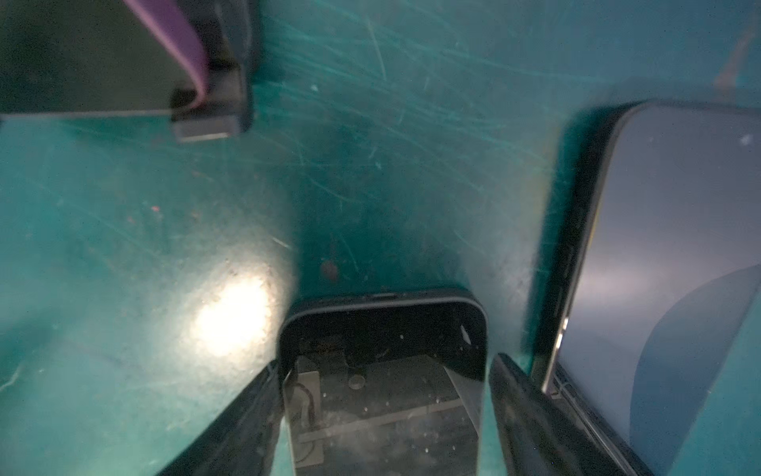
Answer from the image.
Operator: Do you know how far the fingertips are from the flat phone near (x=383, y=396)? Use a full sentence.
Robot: Measured at the fingertips, my distance to the flat phone near (x=383, y=396) is 0.4 in.
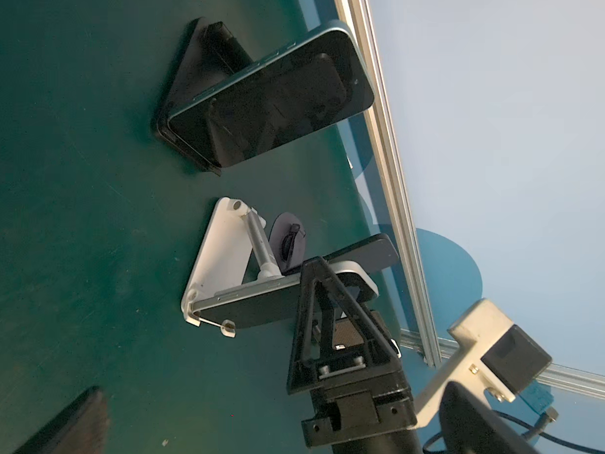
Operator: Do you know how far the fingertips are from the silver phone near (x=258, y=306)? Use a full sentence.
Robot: Measured at the fingertips, my distance to the silver phone near (x=258, y=306) is 6.7 in.
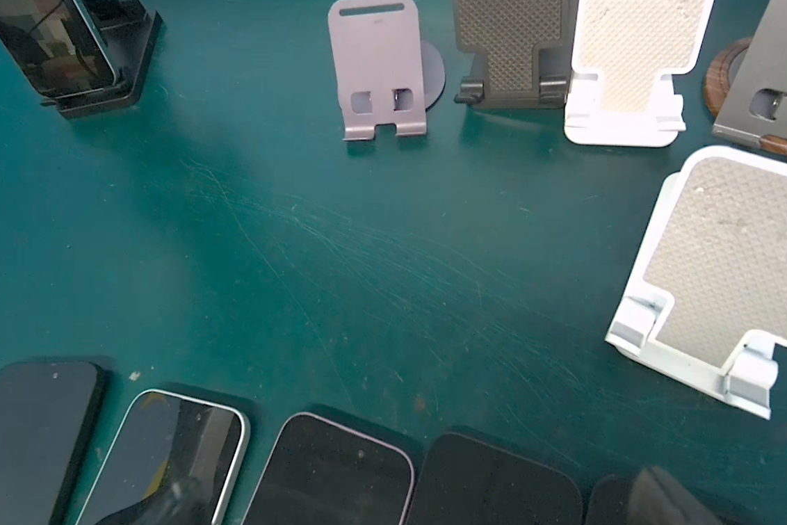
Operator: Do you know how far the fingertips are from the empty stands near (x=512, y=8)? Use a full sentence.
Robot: Measured at the fingertips, my distance to the empty stands near (x=512, y=8) is 10.2 in.
